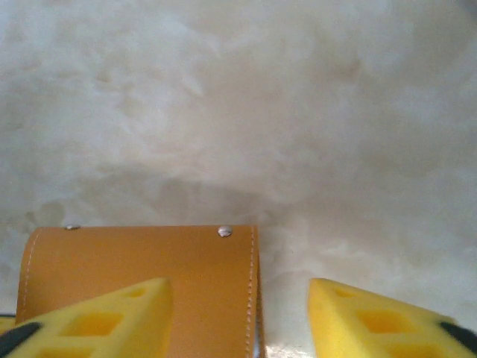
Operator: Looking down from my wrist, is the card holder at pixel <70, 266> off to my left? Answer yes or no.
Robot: Yes
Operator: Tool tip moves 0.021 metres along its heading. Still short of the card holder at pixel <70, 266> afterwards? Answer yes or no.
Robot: Yes
